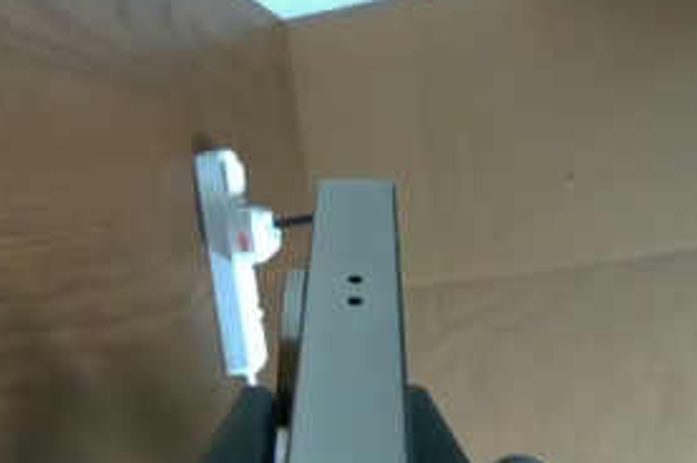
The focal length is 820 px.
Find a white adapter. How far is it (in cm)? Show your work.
Position in the image: (240, 227)
Edges: (227, 148), (263, 364)
Apparent size = sqrt((263 - 227)^2 + (364 - 148)^2) = 219 px
Physical size: about 20.7 cm
Depth = focal length * physical size / apparent size = 820 * 20.7 / 219 = 77.5 cm
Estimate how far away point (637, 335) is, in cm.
106.6
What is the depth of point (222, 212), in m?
0.751
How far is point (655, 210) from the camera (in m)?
1.065
